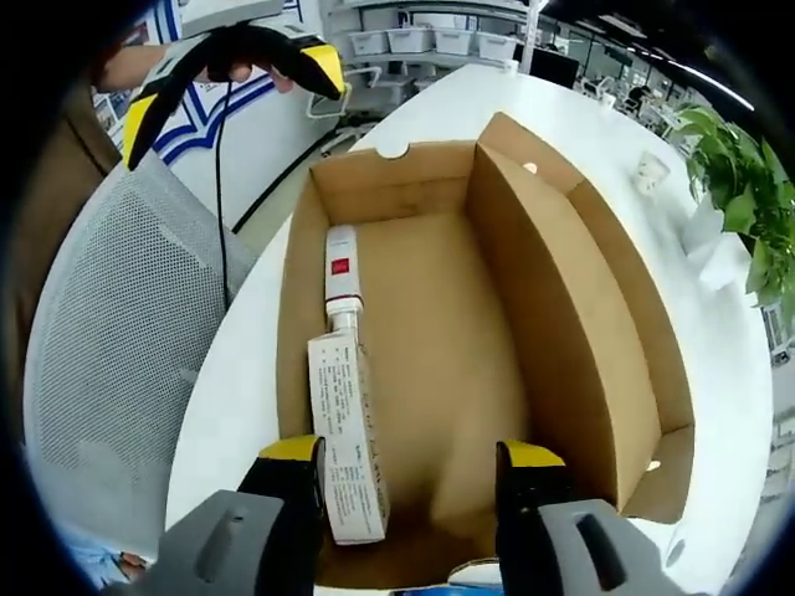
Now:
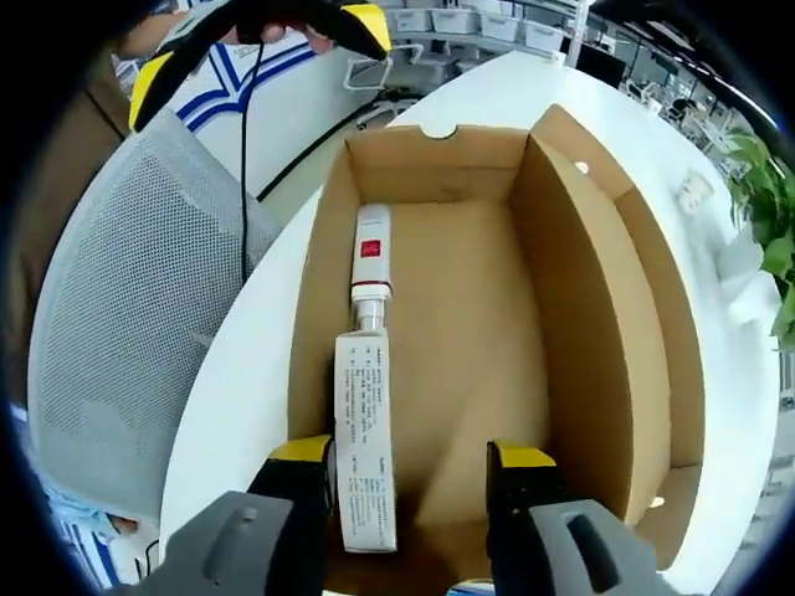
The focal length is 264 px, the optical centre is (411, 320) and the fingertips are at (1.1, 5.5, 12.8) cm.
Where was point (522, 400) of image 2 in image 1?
[499, 396]
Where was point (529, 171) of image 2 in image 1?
[480, 179]
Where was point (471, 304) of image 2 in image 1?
[439, 310]
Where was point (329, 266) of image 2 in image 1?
[304, 286]
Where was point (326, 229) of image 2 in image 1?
[298, 252]
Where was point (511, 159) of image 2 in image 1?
[462, 169]
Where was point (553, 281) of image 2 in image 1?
[515, 282]
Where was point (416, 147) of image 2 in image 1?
[374, 168]
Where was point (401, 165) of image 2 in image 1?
[361, 186]
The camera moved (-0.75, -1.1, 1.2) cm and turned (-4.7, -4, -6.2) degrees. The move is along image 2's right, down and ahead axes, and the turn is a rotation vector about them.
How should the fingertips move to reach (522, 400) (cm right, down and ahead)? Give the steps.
Match in image 1: (499, 396)
Lens distortion: too large to triangulate
Depth ≈ 17.4 cm
Right of the camera ≈ 8.1 cm
Down from the camera ≈ 5.8 cm
Offset = (right, down, depth) − fingertips = (8.1, 5.8, 17.4) − (1.1, 5.5, 12.8) = (7.0, 0.3, 4.6) cm
Would closing now pinch that exact spot? no
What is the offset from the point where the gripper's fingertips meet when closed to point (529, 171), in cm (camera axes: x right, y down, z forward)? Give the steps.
Match in image 1: (480, 179)
Lens distortion: too large to triangulate
Depth ≈ 17.6 cm
Right of the camera ≈ 9.8 cm
Down from the camera ≈ -12.3 cm
Offset = (right, down, depth) − fingertips = (9.8, -12.3, 17.6) − (1.1, 5.5, 12.8) = (8.7, -17.8, 4.8) cm
Would closing now pinch that exact spot? no
